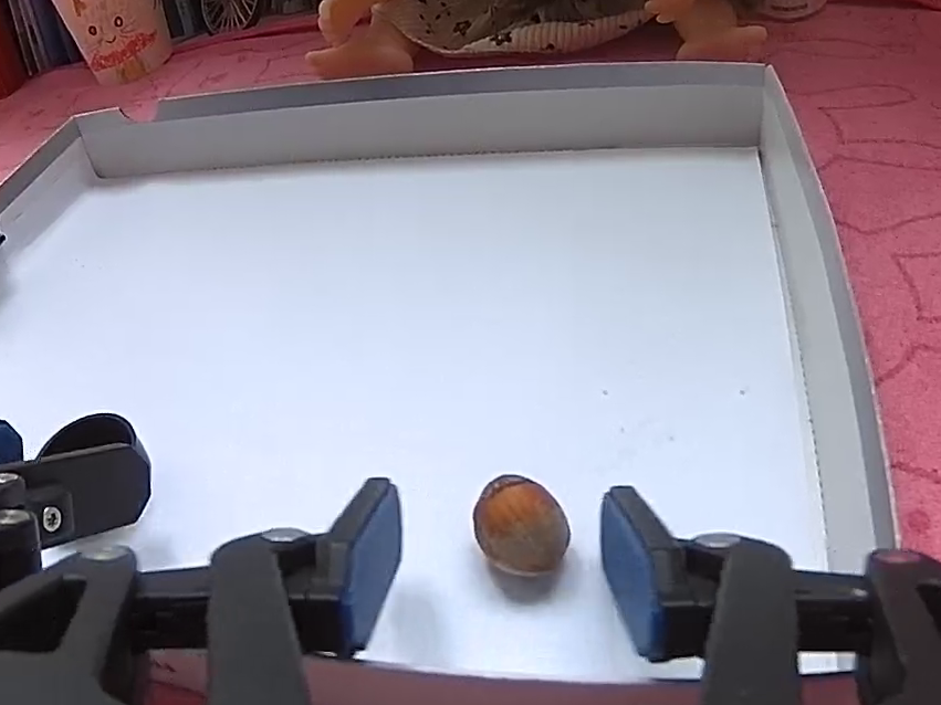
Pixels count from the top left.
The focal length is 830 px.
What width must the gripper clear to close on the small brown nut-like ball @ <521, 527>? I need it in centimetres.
roughly 2.1 centimetres
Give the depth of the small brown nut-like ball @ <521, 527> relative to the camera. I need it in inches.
6.6 inches, roughly.
